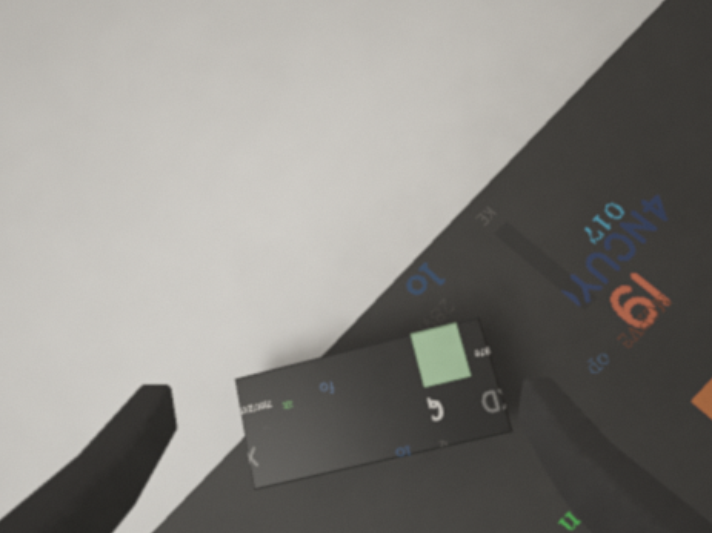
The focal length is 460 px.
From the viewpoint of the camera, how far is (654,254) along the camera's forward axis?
19.8cm

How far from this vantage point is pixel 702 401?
0.603 feet

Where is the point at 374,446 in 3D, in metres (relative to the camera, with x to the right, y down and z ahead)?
(0.007, 0.069, 0.175)

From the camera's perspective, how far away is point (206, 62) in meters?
0.254

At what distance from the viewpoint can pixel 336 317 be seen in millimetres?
216

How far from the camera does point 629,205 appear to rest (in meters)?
0.203

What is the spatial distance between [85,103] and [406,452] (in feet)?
0.819

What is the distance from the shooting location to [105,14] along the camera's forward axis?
10.68 inches

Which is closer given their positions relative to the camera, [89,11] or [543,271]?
[543,271]

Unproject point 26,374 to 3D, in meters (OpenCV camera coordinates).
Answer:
(-0.166, 0.054, 0.236)

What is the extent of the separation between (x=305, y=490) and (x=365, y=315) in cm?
8.1

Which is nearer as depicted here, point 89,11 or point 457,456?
point 457,456

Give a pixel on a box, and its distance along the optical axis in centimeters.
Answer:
(371, 404), 17.8 centimeters

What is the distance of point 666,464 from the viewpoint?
0.181 meters

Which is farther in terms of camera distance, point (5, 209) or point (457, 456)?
point (5, 209)

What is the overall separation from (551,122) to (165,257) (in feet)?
0.652

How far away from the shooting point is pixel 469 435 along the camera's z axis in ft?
0.559

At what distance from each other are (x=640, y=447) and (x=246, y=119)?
236 mm
